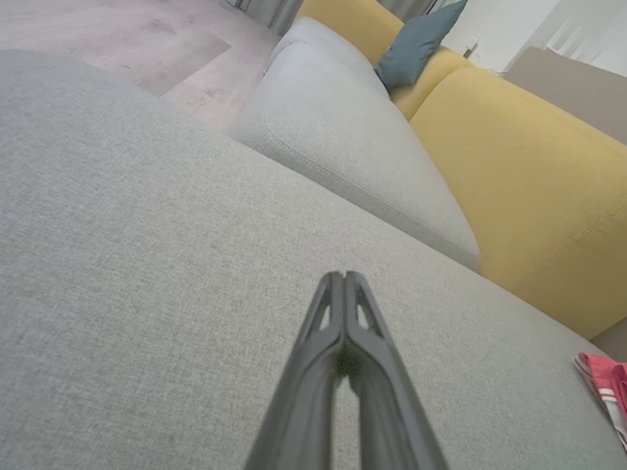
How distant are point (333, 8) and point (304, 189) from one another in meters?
2.58

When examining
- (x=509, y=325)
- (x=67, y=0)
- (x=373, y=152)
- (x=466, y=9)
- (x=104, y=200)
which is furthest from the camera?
(x=466, y=9)

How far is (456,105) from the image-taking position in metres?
1.28

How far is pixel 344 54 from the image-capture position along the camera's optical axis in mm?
1782

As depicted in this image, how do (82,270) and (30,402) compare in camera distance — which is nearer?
(30,402)

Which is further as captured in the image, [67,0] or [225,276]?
[67,0]

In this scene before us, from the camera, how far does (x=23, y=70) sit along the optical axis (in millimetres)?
323

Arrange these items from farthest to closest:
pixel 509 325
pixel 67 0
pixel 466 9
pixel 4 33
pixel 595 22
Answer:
pixel 466 9
pixel 595 22
pixel 67 0
pixel 4 33
pixel 509 325

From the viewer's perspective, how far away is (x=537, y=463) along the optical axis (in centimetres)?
26.1

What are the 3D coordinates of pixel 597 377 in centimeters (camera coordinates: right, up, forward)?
(33.9, -17.1, 39.5)

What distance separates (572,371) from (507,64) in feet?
5.67

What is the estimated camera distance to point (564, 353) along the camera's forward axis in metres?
0.46

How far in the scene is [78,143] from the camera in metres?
0.27

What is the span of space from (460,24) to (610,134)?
72.70 inches

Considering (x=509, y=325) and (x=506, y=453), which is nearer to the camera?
(x=506, y=453)

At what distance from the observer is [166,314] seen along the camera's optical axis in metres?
0.20

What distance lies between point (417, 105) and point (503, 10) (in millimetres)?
979

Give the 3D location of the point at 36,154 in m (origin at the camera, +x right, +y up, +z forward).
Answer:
(-0.180, 0.053, 0.246)

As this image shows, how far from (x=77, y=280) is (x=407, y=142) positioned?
97.4 centimetres

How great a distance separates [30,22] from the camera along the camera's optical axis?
3.739ft

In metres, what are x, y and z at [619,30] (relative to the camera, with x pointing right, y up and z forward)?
(1.369, 0.925, 1.516)

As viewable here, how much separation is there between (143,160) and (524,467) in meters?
0.38

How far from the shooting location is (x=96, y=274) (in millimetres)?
200
